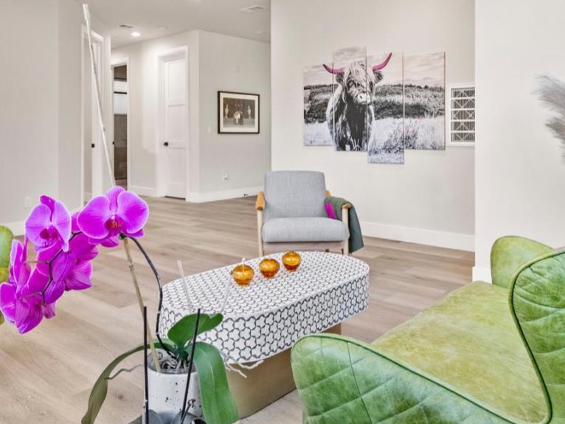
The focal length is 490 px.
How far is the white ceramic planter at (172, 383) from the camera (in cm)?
84.5
